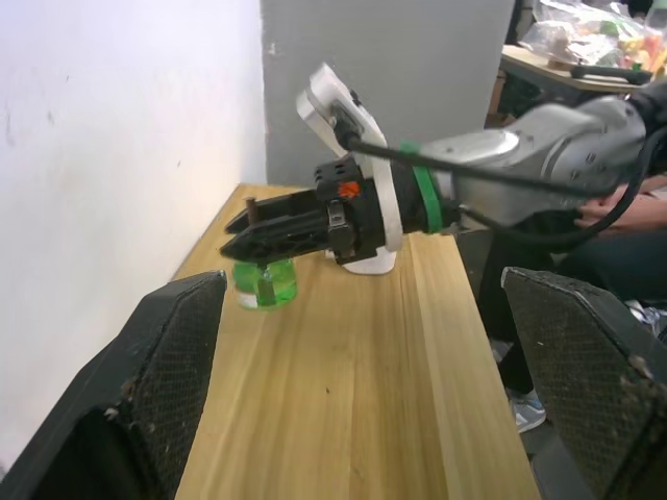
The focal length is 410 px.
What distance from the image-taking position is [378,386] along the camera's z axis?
0.292m

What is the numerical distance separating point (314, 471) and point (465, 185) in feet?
0.637

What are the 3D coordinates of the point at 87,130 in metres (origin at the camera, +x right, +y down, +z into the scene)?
(-0.164, -0.080, 0.274)

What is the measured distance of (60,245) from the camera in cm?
25.9

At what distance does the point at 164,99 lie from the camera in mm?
377

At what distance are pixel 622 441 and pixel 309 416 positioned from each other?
9.05 inches

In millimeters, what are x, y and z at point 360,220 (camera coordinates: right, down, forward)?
(17, -17, 250)

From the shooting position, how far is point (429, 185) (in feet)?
0.822

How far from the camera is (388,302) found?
0.374m

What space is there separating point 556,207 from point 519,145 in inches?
1.96

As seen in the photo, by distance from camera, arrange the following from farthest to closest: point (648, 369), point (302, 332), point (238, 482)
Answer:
point (302, 332) > point (238, 482) > point (648, 369)

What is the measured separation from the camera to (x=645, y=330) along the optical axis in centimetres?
6.7

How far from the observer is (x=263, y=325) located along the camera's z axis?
0.339 m

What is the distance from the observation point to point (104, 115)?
0.957 ft

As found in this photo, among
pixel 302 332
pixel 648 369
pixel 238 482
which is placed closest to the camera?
pixel 648 369

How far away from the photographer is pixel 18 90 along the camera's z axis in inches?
8.56

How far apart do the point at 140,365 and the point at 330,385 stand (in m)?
0.244

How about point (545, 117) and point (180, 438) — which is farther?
point (545, 117)

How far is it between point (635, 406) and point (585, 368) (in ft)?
0.037

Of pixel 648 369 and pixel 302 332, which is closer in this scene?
pixel 648 369

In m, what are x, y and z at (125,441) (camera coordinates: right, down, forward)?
(-0.030, 0.028, 0.059)

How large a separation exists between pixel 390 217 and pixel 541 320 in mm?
164
